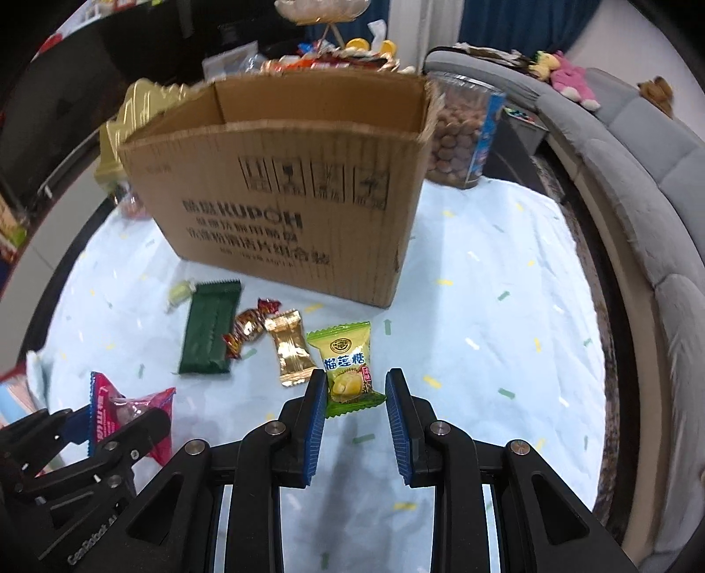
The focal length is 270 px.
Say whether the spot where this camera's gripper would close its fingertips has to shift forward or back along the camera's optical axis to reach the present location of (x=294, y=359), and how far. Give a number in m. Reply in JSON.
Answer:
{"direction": "forward", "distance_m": 0.066}

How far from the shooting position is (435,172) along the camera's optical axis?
11.94 inches

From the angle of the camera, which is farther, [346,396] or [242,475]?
[346,396]

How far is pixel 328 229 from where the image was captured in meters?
0.155

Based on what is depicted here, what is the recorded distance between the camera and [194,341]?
0.644 feet

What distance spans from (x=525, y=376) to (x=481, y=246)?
14.0 cm

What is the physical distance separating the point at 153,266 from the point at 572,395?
453mm

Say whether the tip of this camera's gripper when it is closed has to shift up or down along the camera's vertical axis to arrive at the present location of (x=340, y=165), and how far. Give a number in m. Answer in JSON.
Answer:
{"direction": "up", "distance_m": 0.099}

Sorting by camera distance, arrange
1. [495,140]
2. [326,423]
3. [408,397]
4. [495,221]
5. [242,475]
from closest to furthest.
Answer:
1. [242,475]
2. [408,397]
3. [326,423]
4. [495,221]
5. [495,140]

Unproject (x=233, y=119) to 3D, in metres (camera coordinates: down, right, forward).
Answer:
(-0.208, -0.140, 0.232)

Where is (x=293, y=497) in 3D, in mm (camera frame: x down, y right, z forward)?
(134, -43, 149)

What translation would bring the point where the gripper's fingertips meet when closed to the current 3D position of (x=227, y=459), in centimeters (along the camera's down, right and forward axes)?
(1.1, -4.1, -6.3)

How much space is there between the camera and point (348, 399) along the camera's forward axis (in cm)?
11.4

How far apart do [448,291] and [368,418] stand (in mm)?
129

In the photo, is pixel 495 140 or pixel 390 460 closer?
pixel 390 460

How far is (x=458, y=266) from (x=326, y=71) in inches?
8.81

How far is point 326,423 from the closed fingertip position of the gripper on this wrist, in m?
0.072

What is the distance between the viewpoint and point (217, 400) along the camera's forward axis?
182 mm

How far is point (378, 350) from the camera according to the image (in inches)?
8.11

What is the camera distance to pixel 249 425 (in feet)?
0.571

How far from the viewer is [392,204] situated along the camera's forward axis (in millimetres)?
126

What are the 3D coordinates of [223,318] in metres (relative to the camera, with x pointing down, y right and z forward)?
(0.013, -0.112, 0.209)

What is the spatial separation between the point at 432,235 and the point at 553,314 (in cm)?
15.1

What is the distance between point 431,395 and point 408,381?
2.0cm

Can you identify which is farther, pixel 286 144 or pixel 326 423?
pixel 326 423

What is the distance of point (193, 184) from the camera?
14.4 centimetres

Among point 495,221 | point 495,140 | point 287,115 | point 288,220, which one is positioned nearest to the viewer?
point 288,220
